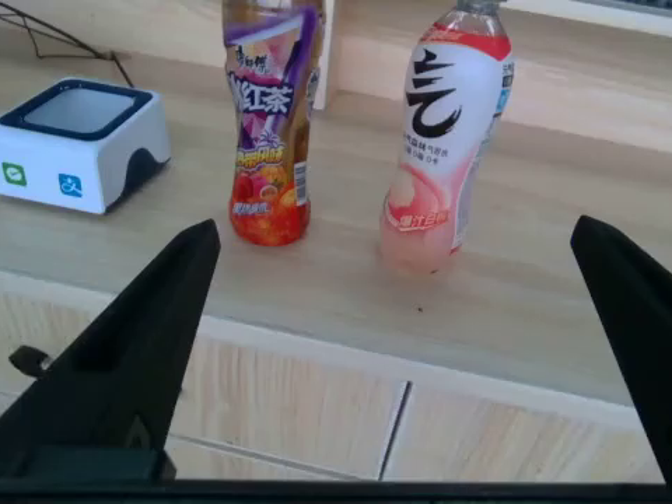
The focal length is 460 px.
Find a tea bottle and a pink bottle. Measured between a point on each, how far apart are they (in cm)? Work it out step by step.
Tea bottle: pixel (269, 126), depth ≈ 29.9 cm
Pink bottle: pixel (448, 142), depth ≈ 28.4 cm
Offset in the image plane ≈ 11.5 cm
Depth offset = 29.9 - 28.4 = 1.5 cm
Distance = sqrt(offset in the image plane^2 + depth offset^2) = sqrt(11.5^2 + 1.5^2) = 11.6 cm
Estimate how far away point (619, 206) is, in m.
0.503
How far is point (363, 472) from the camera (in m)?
0.380
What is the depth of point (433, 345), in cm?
31.8
